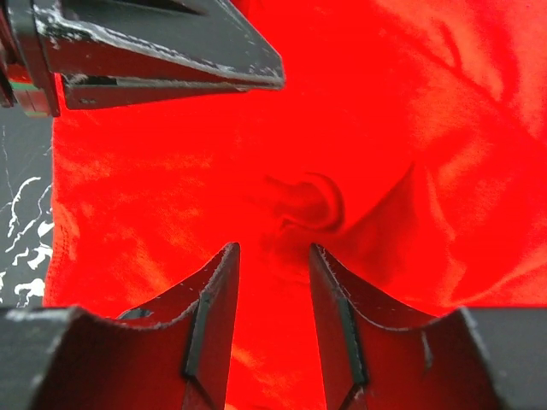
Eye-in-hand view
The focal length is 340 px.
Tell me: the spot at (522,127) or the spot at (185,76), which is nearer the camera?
the spot at (185,76)
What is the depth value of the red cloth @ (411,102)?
0.154 meters
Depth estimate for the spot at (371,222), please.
0.158 meters
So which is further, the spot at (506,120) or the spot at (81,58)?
the spot at (506,120)
